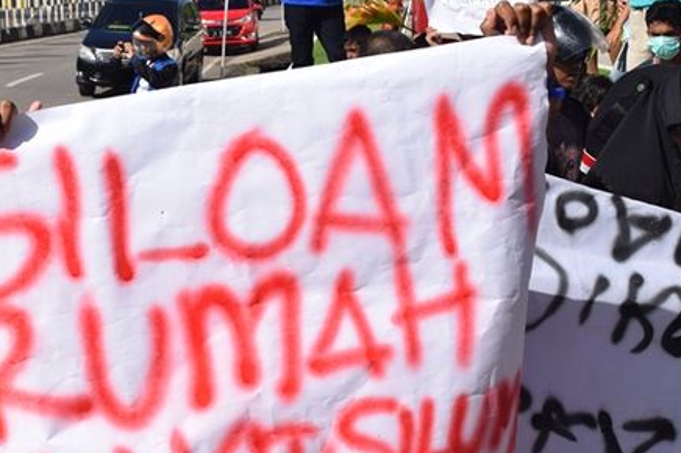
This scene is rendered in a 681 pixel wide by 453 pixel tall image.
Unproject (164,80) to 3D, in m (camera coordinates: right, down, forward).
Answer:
(-1.33, -1.11, 11.15)

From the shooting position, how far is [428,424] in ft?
7.97

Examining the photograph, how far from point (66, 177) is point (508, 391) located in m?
0.82

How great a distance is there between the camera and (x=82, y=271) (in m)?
2.33

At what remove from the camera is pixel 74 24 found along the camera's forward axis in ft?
155

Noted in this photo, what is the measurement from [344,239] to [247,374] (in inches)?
10.6

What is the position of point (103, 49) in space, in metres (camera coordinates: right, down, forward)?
(-3.75, -2.81, 23.28)

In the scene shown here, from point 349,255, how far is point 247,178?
0.21m

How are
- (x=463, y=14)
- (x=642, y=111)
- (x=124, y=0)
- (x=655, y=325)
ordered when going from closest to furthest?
(x=655, y=325) < (x=642, y=111) < (x=463, y=14) < (x=124, y=0)

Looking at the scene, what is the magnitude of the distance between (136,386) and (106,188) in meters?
0.32

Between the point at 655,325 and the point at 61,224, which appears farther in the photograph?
the point at 655,325

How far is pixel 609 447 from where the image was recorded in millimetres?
3115

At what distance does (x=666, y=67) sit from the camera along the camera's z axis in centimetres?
392

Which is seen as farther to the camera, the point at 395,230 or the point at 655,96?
the point at 655,96

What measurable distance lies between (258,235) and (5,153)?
0.43 m

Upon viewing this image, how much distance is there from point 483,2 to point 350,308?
8.72ft

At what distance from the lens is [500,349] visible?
2.46m

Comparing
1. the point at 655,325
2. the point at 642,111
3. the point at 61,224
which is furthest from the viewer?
the point at 642,111

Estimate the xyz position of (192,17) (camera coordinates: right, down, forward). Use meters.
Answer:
(-2.57, -3.63, 25.68)

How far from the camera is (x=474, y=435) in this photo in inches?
96.7

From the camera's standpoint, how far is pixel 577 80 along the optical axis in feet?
18.0

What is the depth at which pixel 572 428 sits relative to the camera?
311cm

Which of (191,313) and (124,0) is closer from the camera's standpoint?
(191,313)
